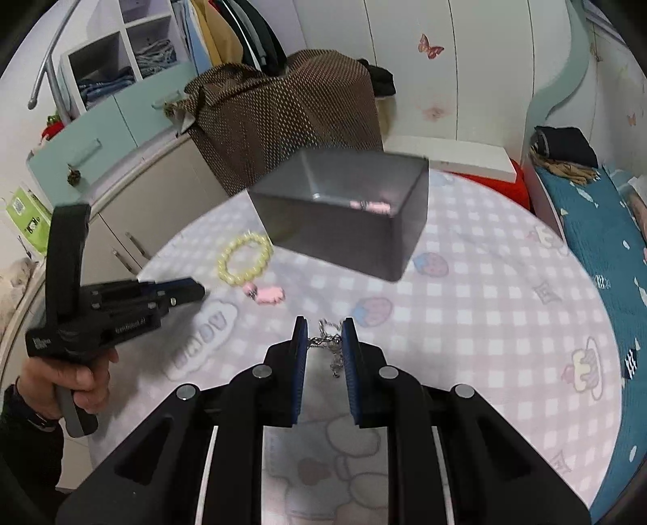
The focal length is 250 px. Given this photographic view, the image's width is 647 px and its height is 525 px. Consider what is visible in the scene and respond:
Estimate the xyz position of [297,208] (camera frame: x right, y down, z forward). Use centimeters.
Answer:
(-2.0, -4.3, 19.3)

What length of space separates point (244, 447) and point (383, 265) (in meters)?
0.163

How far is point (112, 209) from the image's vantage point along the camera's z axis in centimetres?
53.9

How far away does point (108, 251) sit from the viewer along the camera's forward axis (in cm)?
54.6

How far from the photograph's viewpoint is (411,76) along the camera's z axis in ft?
2.935

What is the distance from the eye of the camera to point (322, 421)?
136 millimetres

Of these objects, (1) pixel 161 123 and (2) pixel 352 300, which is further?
(1) pixel 161 123

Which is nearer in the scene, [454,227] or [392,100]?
[454,227]

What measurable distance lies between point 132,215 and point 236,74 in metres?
0.693

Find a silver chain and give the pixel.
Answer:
[330,343]

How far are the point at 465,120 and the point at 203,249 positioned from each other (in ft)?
4.196

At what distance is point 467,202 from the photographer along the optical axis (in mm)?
241

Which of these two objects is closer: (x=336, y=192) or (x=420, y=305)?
(x=420, y=305)

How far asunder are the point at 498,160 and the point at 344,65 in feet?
2.510

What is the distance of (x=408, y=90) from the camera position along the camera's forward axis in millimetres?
960

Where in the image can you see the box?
(376, 206)

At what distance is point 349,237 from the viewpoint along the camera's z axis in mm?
185

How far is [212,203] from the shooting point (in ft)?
2.929

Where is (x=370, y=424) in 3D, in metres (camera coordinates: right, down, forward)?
(0.014, 0.049, 0.064)
